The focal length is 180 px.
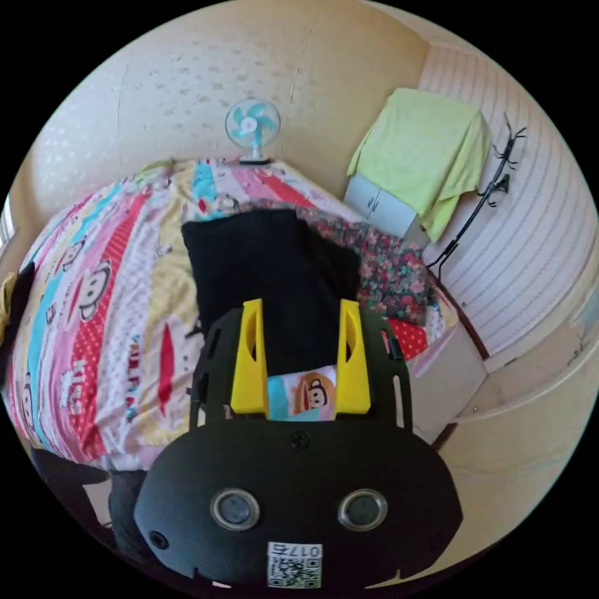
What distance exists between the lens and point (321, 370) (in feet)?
0.87

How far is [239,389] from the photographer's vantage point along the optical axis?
64 mm

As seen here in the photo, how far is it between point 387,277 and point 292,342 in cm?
27.8

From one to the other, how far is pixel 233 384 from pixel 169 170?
132.4 centimetres

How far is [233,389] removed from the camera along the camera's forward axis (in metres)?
0.06

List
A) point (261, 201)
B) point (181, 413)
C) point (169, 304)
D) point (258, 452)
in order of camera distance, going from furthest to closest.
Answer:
point (261, 201) > point (169, 304) > point (181, 413) > point (258, 452)

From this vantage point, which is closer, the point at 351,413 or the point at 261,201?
the point at 351,413

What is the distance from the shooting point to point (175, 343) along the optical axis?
0.26 metres

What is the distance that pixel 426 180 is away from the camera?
0.77 meters

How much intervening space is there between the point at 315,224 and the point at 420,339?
1.251 feet

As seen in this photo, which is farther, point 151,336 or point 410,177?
point 410,177

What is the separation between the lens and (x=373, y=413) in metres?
0.06

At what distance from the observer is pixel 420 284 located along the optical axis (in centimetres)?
36.1

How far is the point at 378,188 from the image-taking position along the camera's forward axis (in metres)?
1.08

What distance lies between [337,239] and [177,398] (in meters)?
0.49

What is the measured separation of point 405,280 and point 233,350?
1.378 ft

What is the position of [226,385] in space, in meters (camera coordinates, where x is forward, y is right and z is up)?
(0.065, -0.031, -0.034)

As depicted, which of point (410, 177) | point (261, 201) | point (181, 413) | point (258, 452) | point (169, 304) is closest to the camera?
point (258, 452)

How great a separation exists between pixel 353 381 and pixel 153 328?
360 mm

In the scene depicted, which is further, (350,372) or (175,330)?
(175,330)

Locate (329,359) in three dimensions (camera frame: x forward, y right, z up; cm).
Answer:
(27.1, 4.7, -8.5)

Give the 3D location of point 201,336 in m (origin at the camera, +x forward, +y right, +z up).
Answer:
(0.280, -0.175, -0.055)

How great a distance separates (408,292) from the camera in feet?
1.17
